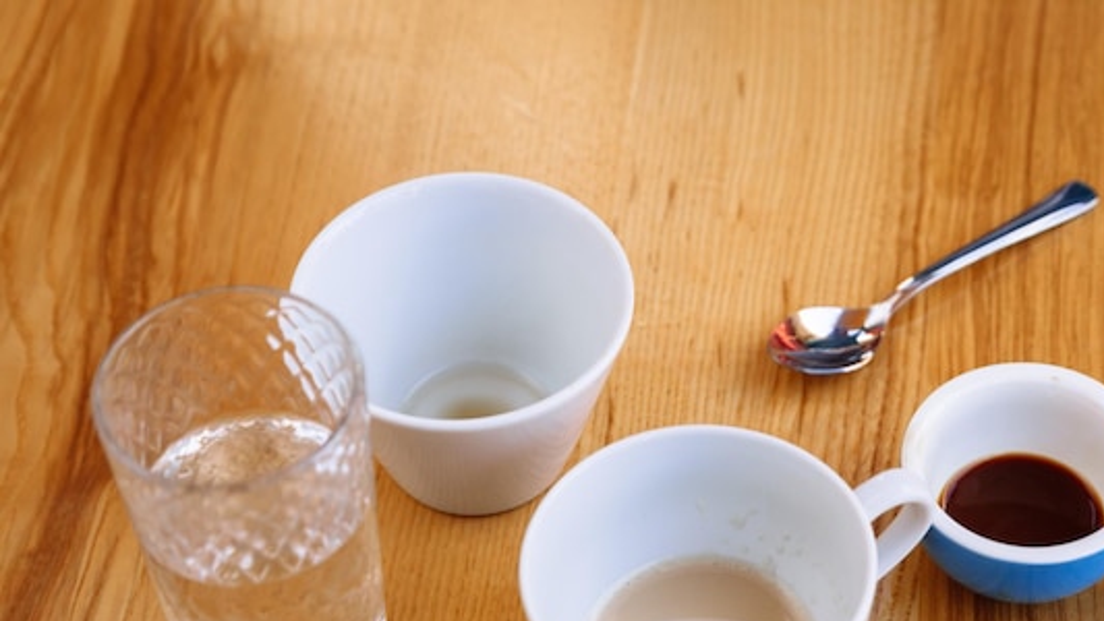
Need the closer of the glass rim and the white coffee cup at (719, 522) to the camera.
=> In the depth comparison of the glass rim and the white coffee cup at (719, 522), the closer one is the glass rim.
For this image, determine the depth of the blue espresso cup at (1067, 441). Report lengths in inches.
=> The camera's distance to the blue espresso cup at (1067, 441) comes out to 31.8 inches.
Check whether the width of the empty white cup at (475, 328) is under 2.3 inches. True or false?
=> False
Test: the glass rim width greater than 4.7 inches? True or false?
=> False
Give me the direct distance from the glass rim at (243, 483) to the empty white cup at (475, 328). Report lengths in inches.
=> The distance of the glass rim at (243, 483) from the empty white cup at (475, 328) is about 7.0 inches.
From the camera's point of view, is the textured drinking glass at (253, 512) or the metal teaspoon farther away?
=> Of the pair the metal teaspoon and the textured drinking glass at (253, 512), the one farther out is the metal teaspoon.
